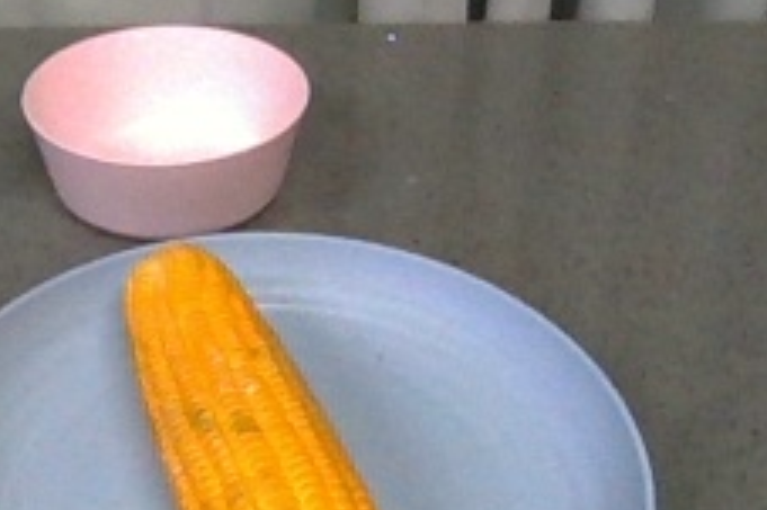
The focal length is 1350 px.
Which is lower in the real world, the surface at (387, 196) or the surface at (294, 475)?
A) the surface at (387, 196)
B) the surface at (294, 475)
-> A
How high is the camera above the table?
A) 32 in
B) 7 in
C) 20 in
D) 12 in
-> D
